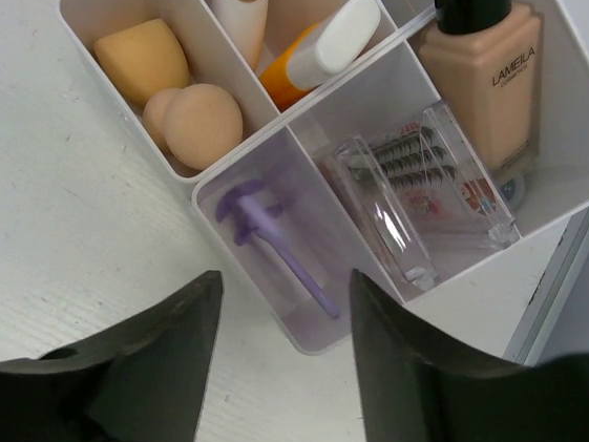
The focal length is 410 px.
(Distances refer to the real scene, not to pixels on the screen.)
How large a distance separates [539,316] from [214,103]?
292mm

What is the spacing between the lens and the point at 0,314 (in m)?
0.221

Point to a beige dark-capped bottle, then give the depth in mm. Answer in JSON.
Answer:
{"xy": [485, 72], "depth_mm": 139}

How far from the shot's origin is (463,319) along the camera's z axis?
0.938 ft

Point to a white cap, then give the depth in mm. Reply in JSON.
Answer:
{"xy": [317, 51], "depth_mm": 145}

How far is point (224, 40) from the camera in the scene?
0.547ft

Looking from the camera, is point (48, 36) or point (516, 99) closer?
point (516, 99)

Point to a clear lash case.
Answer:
[417, 193]

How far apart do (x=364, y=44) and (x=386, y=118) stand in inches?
1.71

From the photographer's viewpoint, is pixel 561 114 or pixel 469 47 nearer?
pixel 469 47

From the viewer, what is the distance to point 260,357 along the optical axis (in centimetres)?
25.2

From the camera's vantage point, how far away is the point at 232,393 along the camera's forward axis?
24.6cm

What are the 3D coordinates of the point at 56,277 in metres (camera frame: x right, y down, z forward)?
(-0.133, 0.032, 0.228)

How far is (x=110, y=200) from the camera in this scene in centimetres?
23.7

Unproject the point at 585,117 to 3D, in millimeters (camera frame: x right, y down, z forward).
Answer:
(115, -41, 160)

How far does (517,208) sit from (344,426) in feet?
0.572

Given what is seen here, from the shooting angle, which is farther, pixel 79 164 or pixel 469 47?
pixel 79 164

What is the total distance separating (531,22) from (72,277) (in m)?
0.245

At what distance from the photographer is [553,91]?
16.3cm

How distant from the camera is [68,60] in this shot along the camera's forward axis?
236mm
